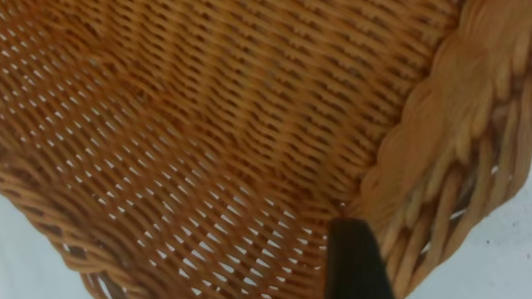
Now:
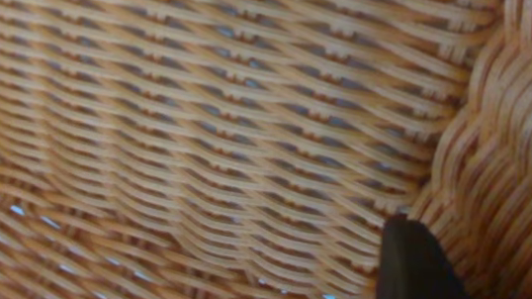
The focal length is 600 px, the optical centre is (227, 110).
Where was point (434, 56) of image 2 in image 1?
[370, 52]
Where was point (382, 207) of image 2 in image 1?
[359, 154]
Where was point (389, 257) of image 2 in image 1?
on the gripper
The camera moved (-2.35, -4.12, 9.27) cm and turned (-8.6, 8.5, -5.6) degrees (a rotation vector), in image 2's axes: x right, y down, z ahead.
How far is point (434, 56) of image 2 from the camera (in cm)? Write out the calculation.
Same point in image 1: (370, 52)
Lens distortion: small
Without the rotation = (370, 52) rotated by (8.6, -8.5, 5.6) degrees = (290, -28)
Parallax in x = 290 - 434 = -144 px
Pixels from centre = 290 - 227 = 63 px
Depth = (focal length * move right - pixels from centre * move ahead) / parallax = (600 * (-2.35) - 63 * 9.27) / (-144) = (-1410 - 584.01) / (-144) = -1994.01 / (-144) = 13.8 cm
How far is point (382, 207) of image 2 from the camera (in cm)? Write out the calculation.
Same point in image 1: (359, 154)
Lens distortion: small
Without the rotation = (359, 154) rotated by (8.6, -8.5, 5.6) degrees = (267, 72)
Parallax in y = 72 - 207 = -135 px
Pixels from centre = 72 - 110 = -38 px
Depth = (focal length * move down - pixels from centre * move ahead) / parallax = (600 * (-4.12) - (-38) * 9.27) / (-135) = (-2472 - (-352.26)) / (-135) = -2119.74 / (-135) = 15.7 cm
